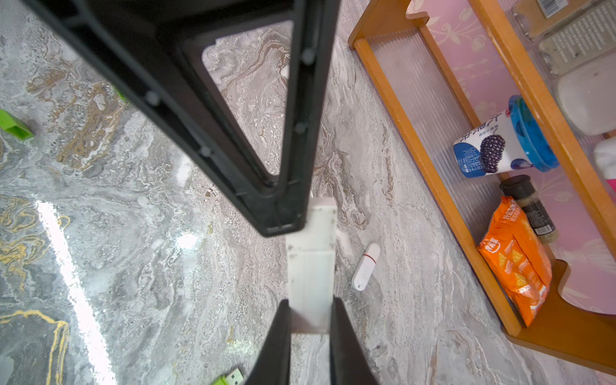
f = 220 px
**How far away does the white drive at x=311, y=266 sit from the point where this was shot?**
Depth: 8.1 centimetres.

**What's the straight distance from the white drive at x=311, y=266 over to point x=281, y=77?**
approx 27.0 centimetres

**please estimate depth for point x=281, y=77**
About 29.0 centimetres.

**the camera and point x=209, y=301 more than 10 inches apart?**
No

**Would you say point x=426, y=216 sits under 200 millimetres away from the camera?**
No

